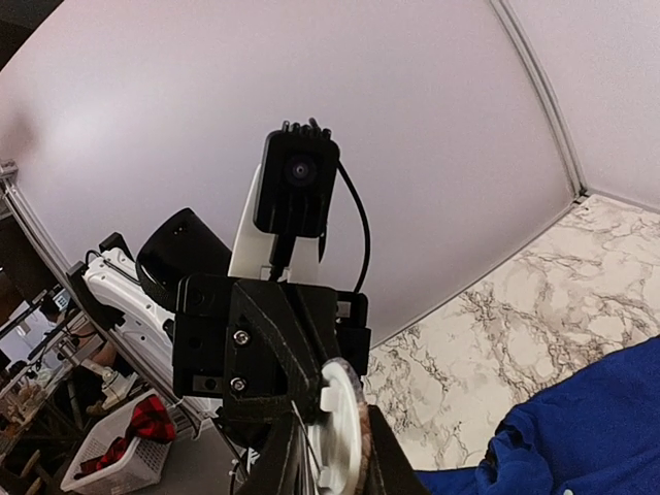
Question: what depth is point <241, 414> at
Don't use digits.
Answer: five inches

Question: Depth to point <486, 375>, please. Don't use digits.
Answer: seventeen inches

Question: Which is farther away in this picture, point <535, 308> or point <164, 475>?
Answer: point <164, 475>

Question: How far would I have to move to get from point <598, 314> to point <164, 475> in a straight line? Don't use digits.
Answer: thirty-four inches

